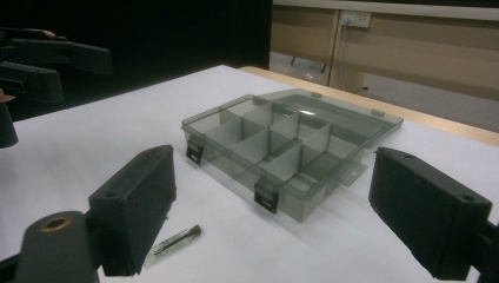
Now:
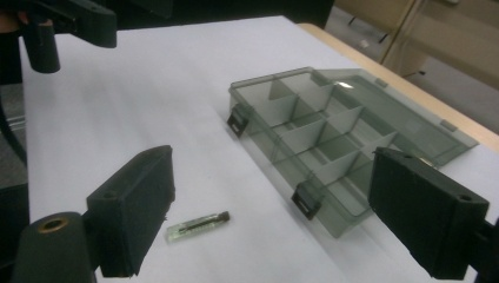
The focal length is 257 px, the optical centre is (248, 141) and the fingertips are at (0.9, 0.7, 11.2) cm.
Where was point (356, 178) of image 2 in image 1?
[310, 171]
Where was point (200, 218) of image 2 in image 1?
[173, 236]
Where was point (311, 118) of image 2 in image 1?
[258, 132]
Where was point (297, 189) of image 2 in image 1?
[255, 189]
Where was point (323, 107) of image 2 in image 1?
[270, 124]
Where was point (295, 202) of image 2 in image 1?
[258, 202]
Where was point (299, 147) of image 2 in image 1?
[253, 157]
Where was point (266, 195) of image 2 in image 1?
[232, 204]
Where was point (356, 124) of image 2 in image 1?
[299, 129]
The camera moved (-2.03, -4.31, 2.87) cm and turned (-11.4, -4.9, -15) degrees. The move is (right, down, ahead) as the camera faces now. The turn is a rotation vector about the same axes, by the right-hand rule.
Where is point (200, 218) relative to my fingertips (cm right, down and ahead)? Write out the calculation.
Match in image 1: (173, 236)
Lens distortion: small
Corrected for the turn = (173, 236) rotated by (11.4, 4.9, 15) degrees = (185, 162)
Disparity in y = 162 − 218 = -56 px
Pixels from centre = 162 − 141 = 21 px
Depth = (focal length × move down − pixels from centre × move ahead) / disparity = (257 × (-4.31) − 21 × 2.87) / (-56) = (-1107.67 − 60.27) / (-56) = -1167.94 / (-56) = 20.9 cm
Right of the camera = (x − centre x) × depth / focal length = (200 − 248) × 20.9 / 257 = -3.9 cm
Down from the camera = (y − centre y) × depth / focal length = (218 − 141) × 20.9 / 257 = 6.3 cm
Offset = (right, down, depth) − fingertips = (-3.9, 6.3, 20.9) − (0.9, 0.7, 11.2) = (-4.8, 5.6, 9.7) cm
If I closed now, would that point be between the fingertips? no
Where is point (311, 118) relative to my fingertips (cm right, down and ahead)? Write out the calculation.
Match in image 1: (258, 132)
Lens distortion: small
Corrected for the turn = (258, 132) rotated by (11.4, 4.9, 15) degrees = (289, 86)
Disparity in y = 86 − 118 = -32 px
Pixels from centre = 86 − 141 = -55 px
Depth = (focal length × move down − pixels from centre × move ahead) / disparity = (257 × (-4.31) − (-55) × 2.87) / (-32) = (-1107.67 − (-157.85)) / (-32) = -949.82 / (-32) = 29.7 cm
Right of the camera = (x − centre x) × depth / focal length = (311 − 248) × 29.7 / 257 = 7.3 cm
Down from the camera = (y − centre y) × depth / focal length = (118 − 141) × 29.7 / 257 = -2.7 cm
Offset = (right, down, depth) − fingertips = (7.3, -2.7, 29.7) − (0.9, 0.7, 11.2) = (6.4, -3.4, 18.5) cm
If I closed now, would that point be between the fingertips? no
